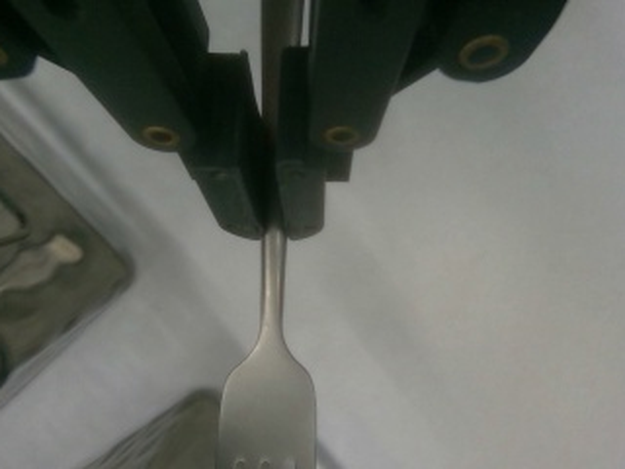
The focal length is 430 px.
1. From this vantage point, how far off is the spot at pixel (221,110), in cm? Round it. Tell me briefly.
Somewhere near 7 centimetres.
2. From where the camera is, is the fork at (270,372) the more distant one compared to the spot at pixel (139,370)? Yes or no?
No
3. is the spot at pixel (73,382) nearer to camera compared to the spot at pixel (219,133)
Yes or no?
No
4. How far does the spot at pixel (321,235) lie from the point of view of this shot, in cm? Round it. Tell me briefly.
18 centimetres from the camera.
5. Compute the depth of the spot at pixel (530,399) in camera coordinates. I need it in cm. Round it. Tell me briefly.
Estimated at 18 centimetres.
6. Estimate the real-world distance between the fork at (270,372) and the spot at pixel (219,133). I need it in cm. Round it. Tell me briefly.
approx 5 centimetres
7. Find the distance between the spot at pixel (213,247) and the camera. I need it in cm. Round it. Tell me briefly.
Close to 18 centimetres.
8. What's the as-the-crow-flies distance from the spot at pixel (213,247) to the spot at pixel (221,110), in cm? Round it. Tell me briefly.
Close to 11 centimetres.
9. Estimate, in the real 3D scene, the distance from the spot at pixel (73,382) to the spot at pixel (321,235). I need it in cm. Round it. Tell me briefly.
14 centimetres
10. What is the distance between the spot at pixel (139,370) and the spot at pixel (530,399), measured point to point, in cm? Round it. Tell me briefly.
It's about 18 centimetres.
